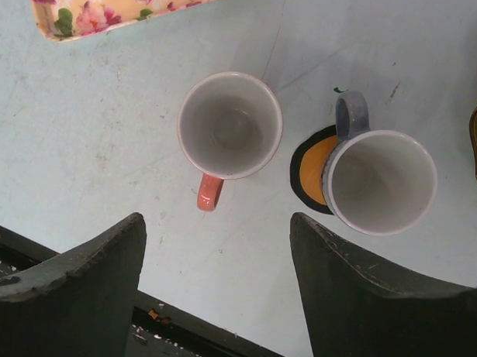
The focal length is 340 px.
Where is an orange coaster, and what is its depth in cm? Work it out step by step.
Position in the image: (314, 150)
Opposite edges: (310, 207), (315, 134)
Apparent size = √((315 − 310)² + (207 − 134)²) = 73 px
Physical size ≈ 6.7 cm
Distance = focal length × physical size / apparent size = 340 × 6.7 / 73 = 31.2 cm
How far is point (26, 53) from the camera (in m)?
0.320
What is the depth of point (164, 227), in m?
0.324
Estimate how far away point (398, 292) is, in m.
0.061
